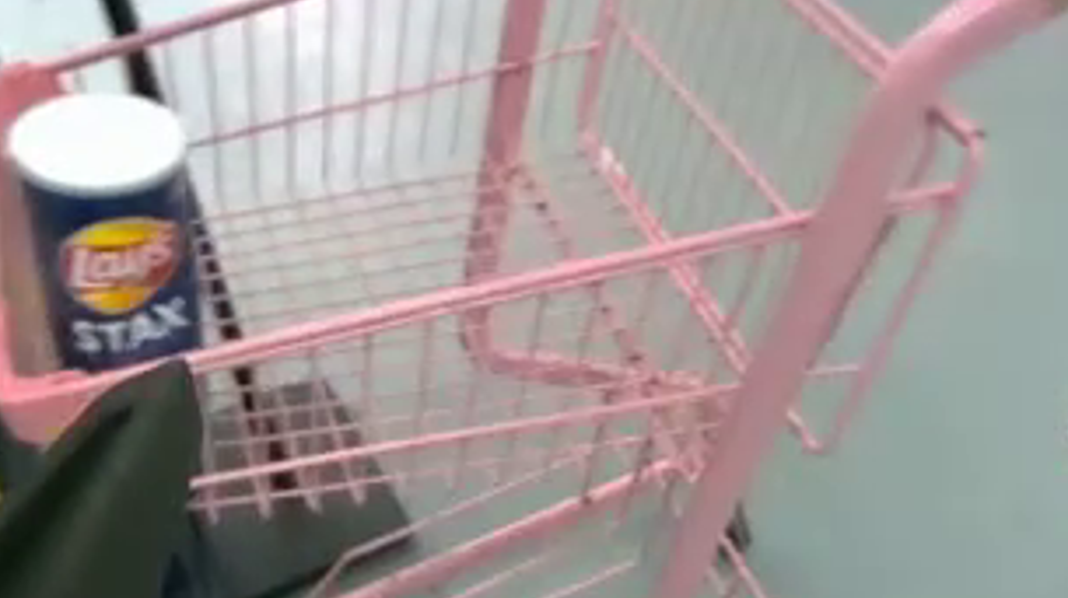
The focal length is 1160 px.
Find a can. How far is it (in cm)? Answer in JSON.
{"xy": [96, 145], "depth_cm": 47.4}
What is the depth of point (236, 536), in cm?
133.6
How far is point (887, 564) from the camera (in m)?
1.36
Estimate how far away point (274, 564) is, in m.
1.33
